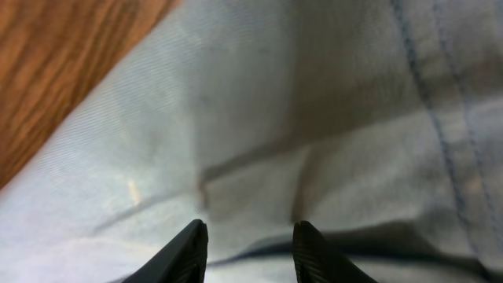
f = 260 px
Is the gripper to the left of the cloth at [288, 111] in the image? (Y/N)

Y.

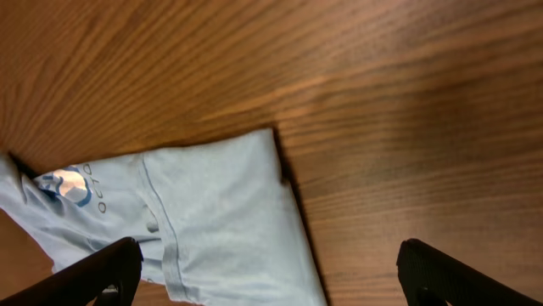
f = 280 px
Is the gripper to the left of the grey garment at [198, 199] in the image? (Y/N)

N.

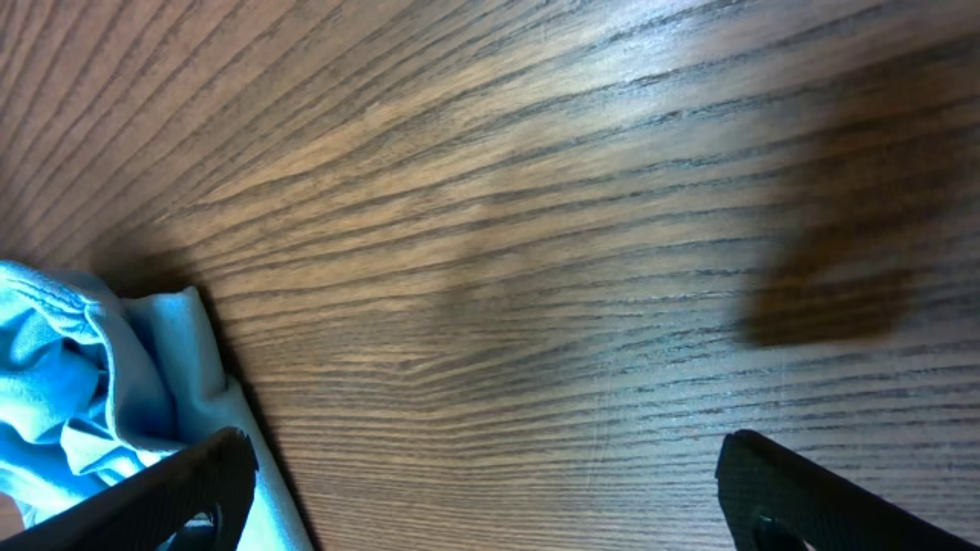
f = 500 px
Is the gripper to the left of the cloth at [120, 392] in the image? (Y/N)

N.

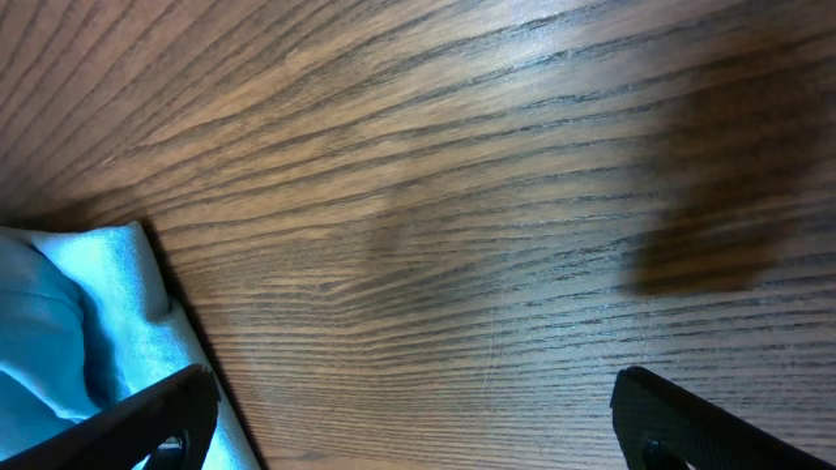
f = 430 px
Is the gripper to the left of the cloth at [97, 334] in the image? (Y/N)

N.

